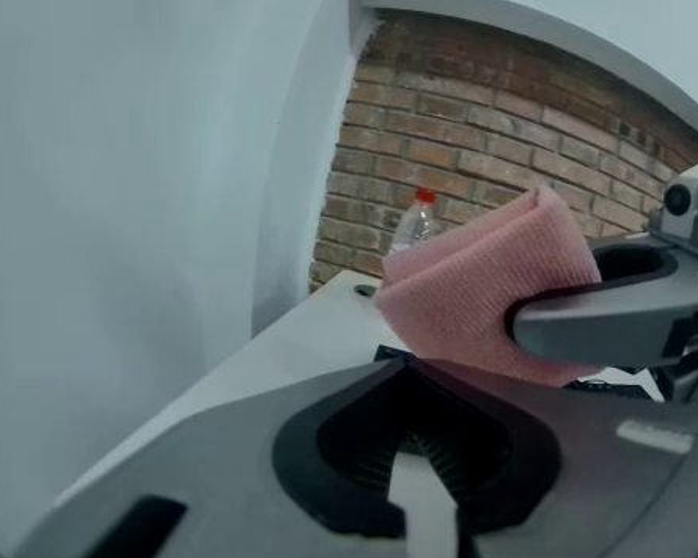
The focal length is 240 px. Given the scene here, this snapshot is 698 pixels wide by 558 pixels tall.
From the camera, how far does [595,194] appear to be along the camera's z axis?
1.168 feet

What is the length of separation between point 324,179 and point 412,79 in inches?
13.09

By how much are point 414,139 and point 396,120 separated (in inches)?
2.53

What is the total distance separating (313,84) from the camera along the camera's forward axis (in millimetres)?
393

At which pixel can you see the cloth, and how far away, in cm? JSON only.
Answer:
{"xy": [483, 286], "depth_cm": 8.8}

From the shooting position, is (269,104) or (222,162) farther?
(222,162)

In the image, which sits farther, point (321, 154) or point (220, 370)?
point (321, 154)

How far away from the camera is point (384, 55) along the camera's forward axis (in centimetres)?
43.2

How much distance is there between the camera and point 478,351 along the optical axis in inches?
4.03

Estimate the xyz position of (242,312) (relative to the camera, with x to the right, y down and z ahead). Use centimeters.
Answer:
(-22.3, 7.1, 49.8)

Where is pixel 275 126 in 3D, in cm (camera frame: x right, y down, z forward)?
(-14.1, -26.5, 37.3)

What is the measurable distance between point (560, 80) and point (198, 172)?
84.1cm

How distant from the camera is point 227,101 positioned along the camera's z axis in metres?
0.350

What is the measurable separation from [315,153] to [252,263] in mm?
280

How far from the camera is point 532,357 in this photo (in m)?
0.094

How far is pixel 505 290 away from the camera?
86mm

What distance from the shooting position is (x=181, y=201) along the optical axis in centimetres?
42.6
